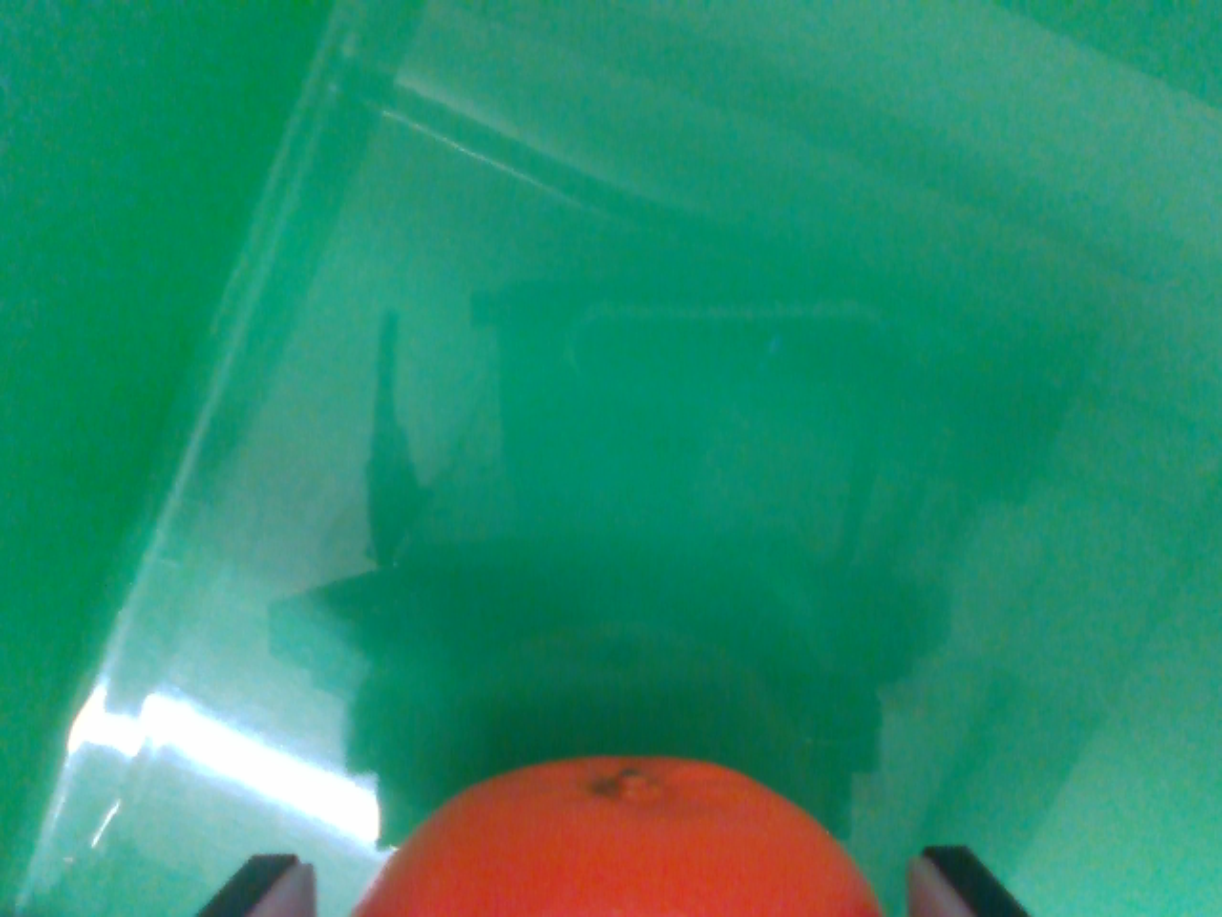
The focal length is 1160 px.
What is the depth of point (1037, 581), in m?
0.17
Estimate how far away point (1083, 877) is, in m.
0.17
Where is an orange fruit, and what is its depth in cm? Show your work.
Position in the image: (587, 835)
Opposite edges: (411, 836), (831, 836)
Size in pixels = 831 − 411 = 420 px
Actual size ≈ 5.1 cm
Distance = focal length × actual size / size in pixels = 1160 × 5.1 / 420 = 14.1 cm
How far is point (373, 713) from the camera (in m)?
0.17
